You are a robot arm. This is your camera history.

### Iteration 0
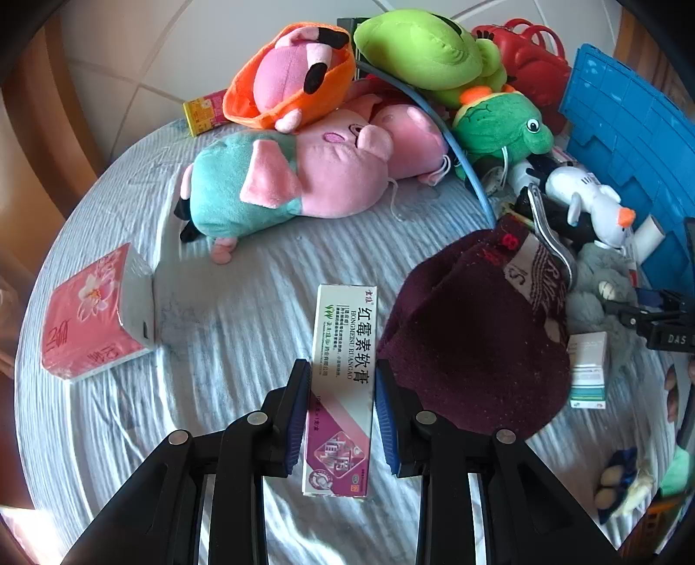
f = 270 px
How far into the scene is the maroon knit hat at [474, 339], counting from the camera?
Looks like 15 cm.
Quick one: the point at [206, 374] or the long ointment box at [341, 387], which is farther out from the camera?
The point at [206, 374] is the farther one.
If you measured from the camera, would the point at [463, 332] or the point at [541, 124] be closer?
The point at [463, 332], it seems.

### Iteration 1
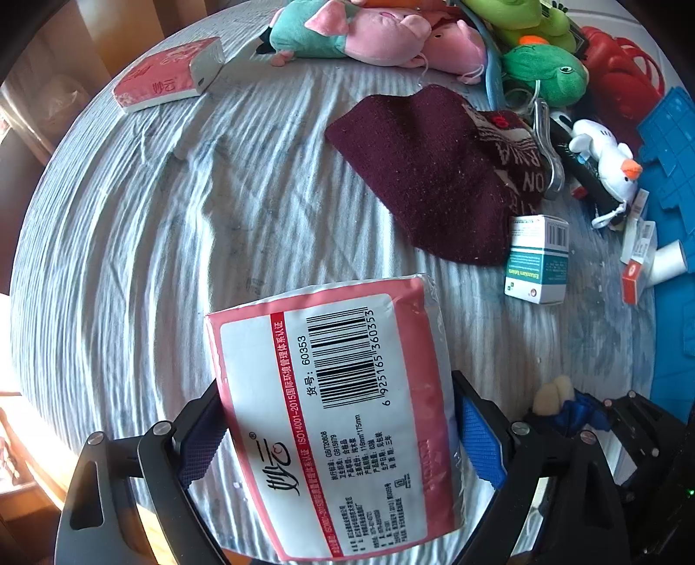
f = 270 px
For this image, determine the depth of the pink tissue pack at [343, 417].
Its depth is about 8 cm.
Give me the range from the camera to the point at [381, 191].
16 cm, roughly.
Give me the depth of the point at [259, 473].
Its depth is about 8 cm.

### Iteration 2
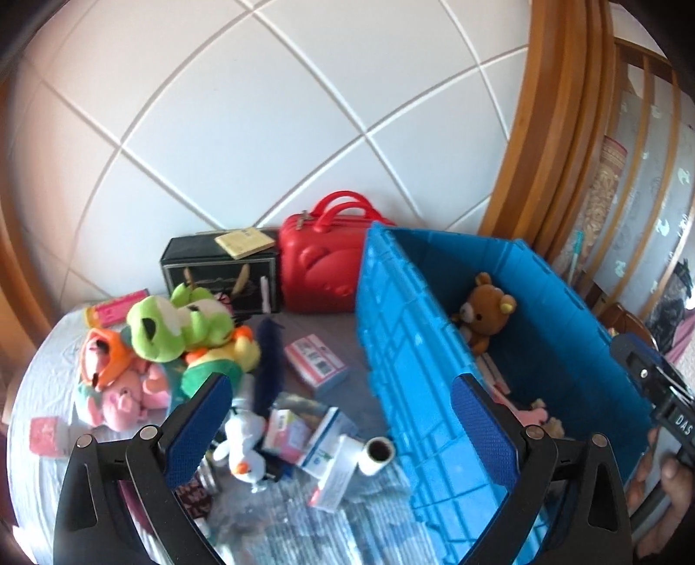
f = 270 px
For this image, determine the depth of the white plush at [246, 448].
The depth is 33 cm.
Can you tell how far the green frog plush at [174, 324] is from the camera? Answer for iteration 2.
I'd estimate 38 cm.
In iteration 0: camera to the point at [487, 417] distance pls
13 cm, roughly.

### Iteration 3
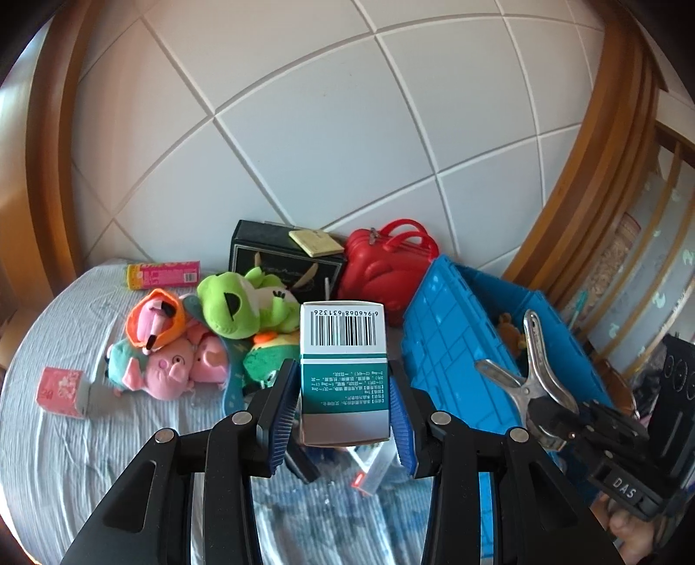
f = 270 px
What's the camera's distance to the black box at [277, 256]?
About 60 cm.
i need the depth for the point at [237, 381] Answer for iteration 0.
Its depth is about 17 cm.

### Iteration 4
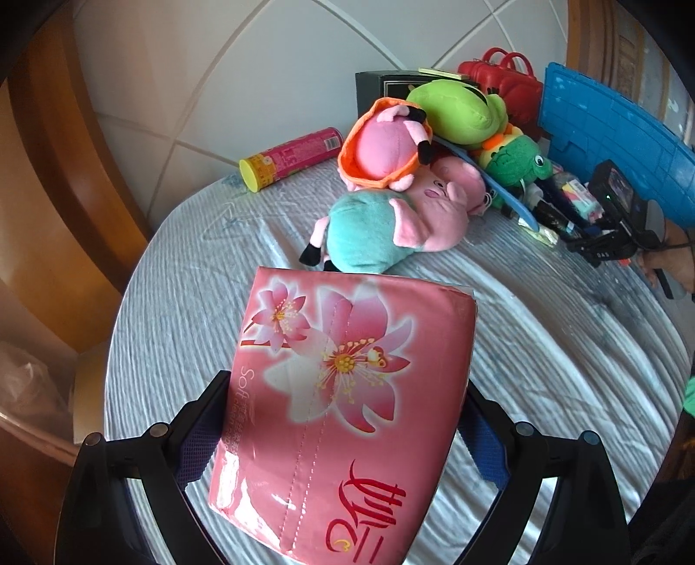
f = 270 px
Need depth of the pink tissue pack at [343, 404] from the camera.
Roughly 8 cm.
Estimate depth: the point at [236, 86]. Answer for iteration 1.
I'd say 21 cm.
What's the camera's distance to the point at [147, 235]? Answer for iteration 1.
16 cm or so.
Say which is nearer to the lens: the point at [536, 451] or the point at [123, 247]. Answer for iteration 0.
The point at [536, 451], I think.
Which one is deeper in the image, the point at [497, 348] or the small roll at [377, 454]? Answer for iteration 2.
The point at [497, 348] is farther.
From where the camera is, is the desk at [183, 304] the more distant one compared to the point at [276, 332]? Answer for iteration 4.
Yes.
